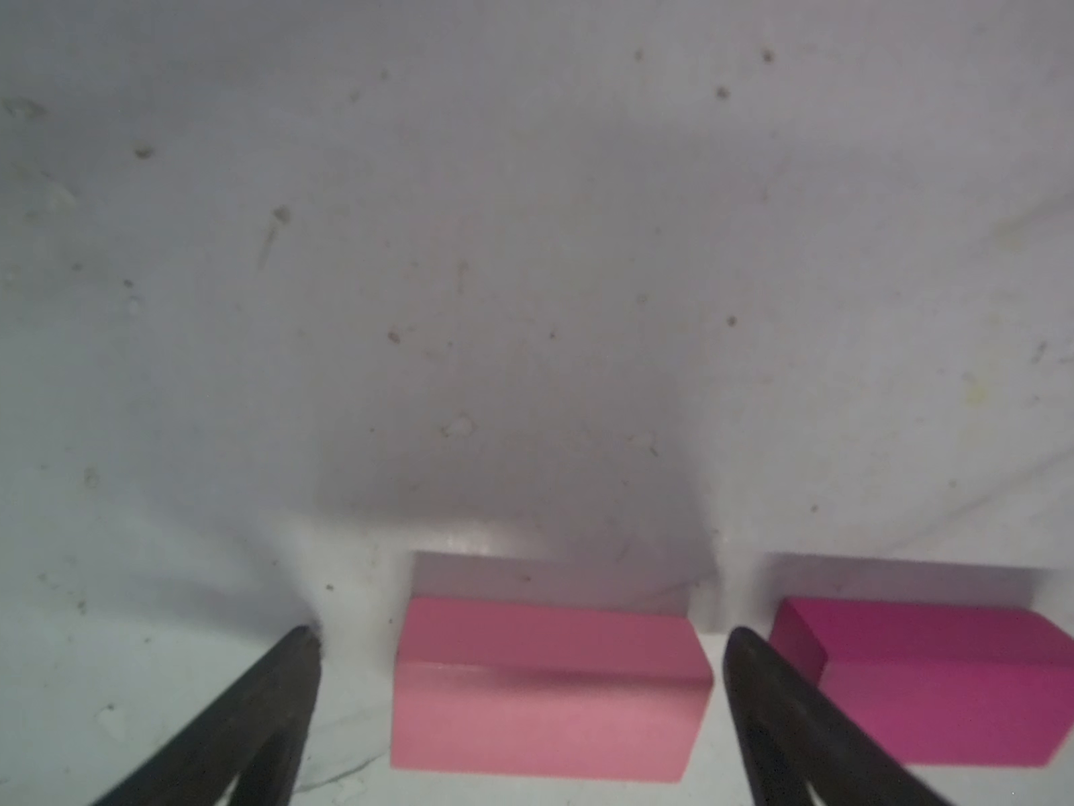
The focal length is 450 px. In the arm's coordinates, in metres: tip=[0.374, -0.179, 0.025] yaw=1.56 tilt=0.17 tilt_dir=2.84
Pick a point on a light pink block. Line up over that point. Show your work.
Light pink block: at (550, 686)
Where the gripper would land: (526, 652)
Error right in the image ≈ 0.003 m
Error up in the image ≈ 0.004 m
Image right, in the arm's axes = (cos(yaw), sin(yaw)) = (cos(1.56), sin(1.56)) = (0.011, 1.000)
Image up, in the arm's axes = (-sin(yaw), cos(yaw)) = (-1.000, 0.011)
Move = error right × image right + error up × image up = 0.003 × (0.011, 1.000) + 0.004 × (-1.000, 0.011) = (-0.004, 0.003) m
New position = tip + move = (0.374, -0.179) + (-0.004, 0.003) = (0.370, -0.176) m
Distance to move = √((-0.004)² + 0.003²) = 0.005 m
Already lined up (within 0.02 m)? 0.005 < 0.02, so yes
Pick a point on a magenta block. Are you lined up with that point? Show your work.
Magenta block: at (933, 682)
Where the gripper would land: (526, 652)
Error right in the image ≈ 0.078 m
Error up in the image ≈ 0.000 m
Image right, in the arm's axes = (cos(yaw), sin(yaw)) = (cos(1.56), sin(1.56)) = (0.011, 1.000)
Image up, in the arm's axes = (-sin(yaw), cos(yaw)) = (-1.000, 0.011)
Move = error right × image right + error up × image up = 0.078 × (0.011, 1.000) + 0.000 × (-1.000, 0.011) = (0.001, 0.078) m
New position = tip + move = (0.374, -0.179) + (0.001, 0.078) = (0.375, -0.101) m
Distance to move = √(0.001² + 0.078²) = 0.078 m
Lined up (within 0.02 m)? 0.078 ≥ 0.02, so no
